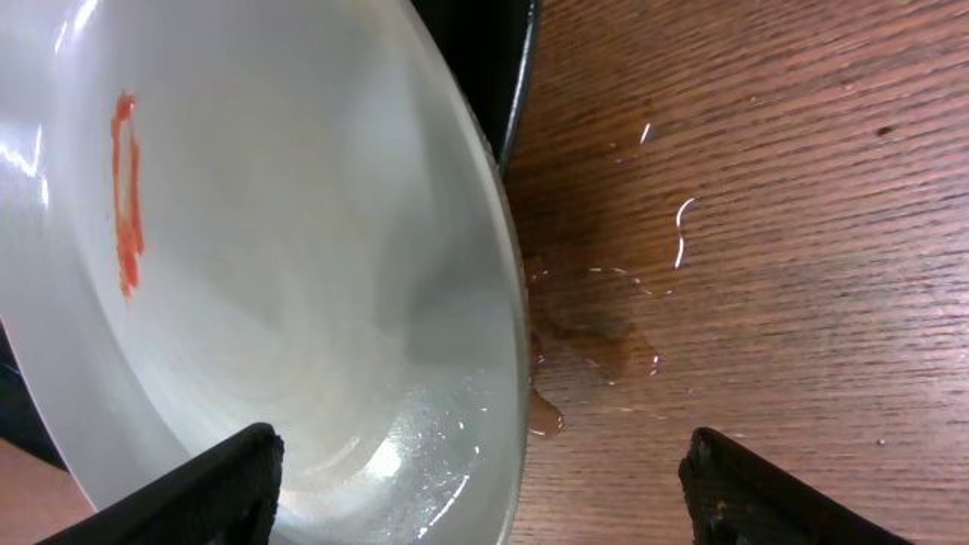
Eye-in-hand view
how much up/down does the arm need to go, in the gripper frame, to face the plate near column 261, row 264 straight on
In the wrist view, the vertical jog that puts the tool tip in line with the plate near column 261, row 264 is 18 mm up.

Tell me the sideways offset of the plate near column 261, row 264 relative to the end effector.
The horizontal offset in the image from the tool tip to the plate near column 261, row 264 is 59 mm to the left.

What is the depth value of the plate near column 261, row 264?
The plate near column 261, row 264 is at a depth of 131 mm.

